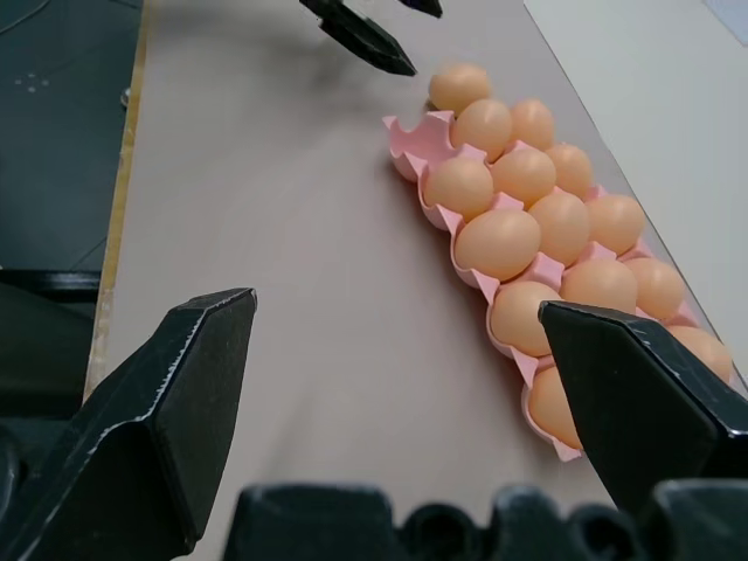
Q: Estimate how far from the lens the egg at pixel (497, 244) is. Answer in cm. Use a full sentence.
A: Relative to the camera, the egg at pixel (497, 244) sits at a depth of 24.3 centimeters.
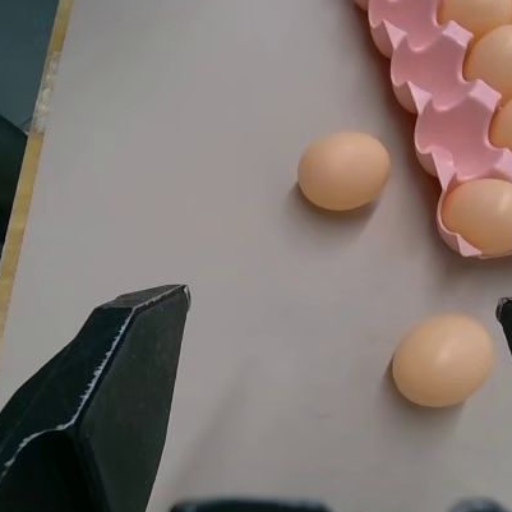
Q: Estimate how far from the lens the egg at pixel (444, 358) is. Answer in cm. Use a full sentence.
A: Relative to the camera, the egg at pixel (444, 358) sits at a depth of 20.4 centimeters.
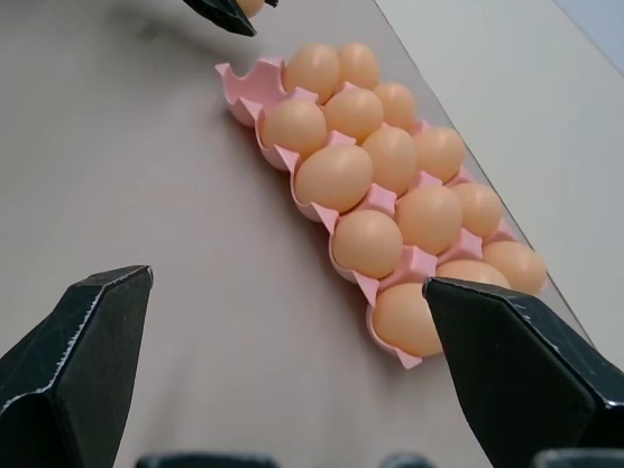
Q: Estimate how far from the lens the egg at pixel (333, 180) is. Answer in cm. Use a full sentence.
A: Relative to the camera, the egg at pixel (333, 180) sits at a depth of 24.8 centimeters.
